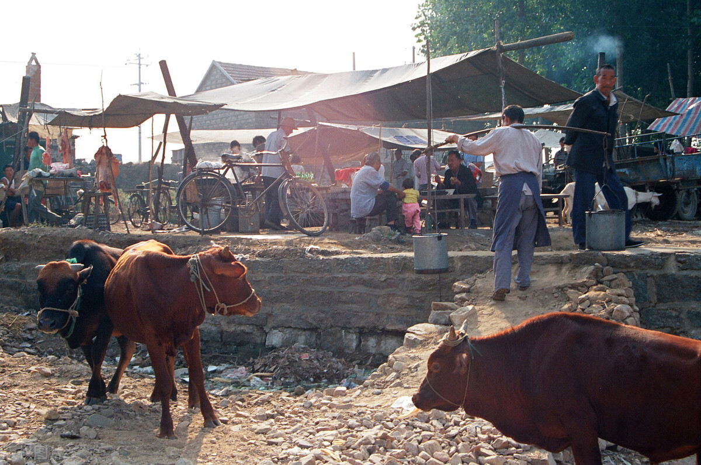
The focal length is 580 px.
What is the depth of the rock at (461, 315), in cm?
551.6
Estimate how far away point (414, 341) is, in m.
5.590
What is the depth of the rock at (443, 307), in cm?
605.9
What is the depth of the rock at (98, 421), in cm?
451.2
